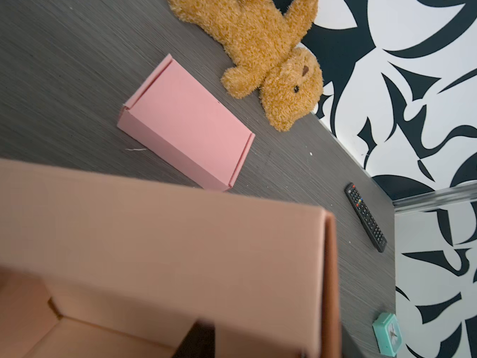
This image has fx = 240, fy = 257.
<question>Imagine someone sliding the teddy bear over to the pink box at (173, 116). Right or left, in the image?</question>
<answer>Left.</answer>
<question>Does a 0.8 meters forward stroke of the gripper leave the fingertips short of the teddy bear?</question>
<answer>No.</answer>
